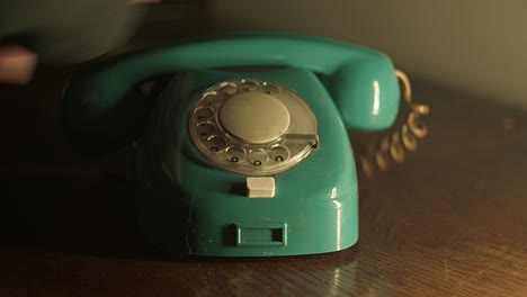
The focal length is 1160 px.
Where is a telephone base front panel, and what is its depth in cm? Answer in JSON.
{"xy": [225, 195], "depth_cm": 68.1}
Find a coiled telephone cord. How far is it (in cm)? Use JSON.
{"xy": [396, 137], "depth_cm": 89.8}
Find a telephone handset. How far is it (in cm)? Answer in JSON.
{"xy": [239, 137], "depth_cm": 71.7}
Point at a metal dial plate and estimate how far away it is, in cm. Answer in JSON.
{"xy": [258, 116], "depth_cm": 72.9}
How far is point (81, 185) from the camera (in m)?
0.79
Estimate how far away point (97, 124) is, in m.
0.78
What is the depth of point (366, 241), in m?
0.73
